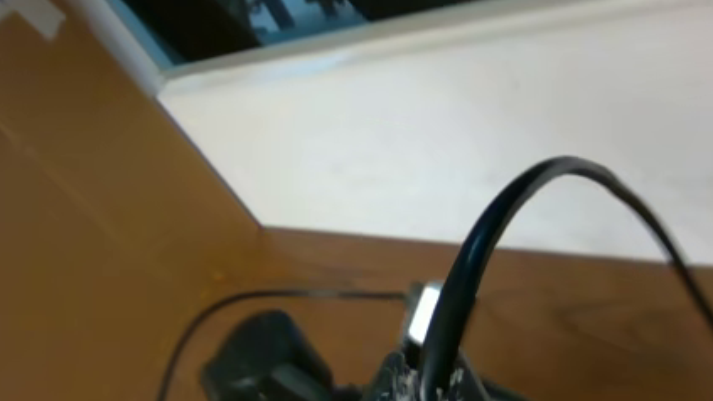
Query: Need depth of the white ledge located at (637, 100) from the camera.
A. 1070 mm
B. 2118 mm
C. 540 mm
D. 4195 mm
Result: C
Query: Which is nearest the camera out of the surface at (626, 363) and the surface at (140, 68)?
A. the surface at (626, 363)
B. the surface at (140, 68)
Result: A
Query: Nearer to camera: the surface at (12, 290), or the surface at (248, 226)?
A. the surface at (248, 226)
B. the surface at (12, 290)
Result: B
Query: From where the camera is, is the surface at (413, 179) the more distant one compared to the surface at (391, 376)?
A. Yes
B. No
Result: A
Query: distance from camera to the surface at (584, 140)?
A. 612 mm
B. 251 mm
C. 391 mm
D. 160 mm
Result: A
Query: What's the distance between the surface at (140, 68) and the white ledge located at (637, 100)?
A. 877 mm
B. 335 mm
C. 542 mm
D. 1418 mm
Result: A
Query: how far away is the surface at (626, 363) from the surface at (584, 140)
A. 268 mm
B. 38 mm
C. 140 mm
D. 73 mm
Result: A
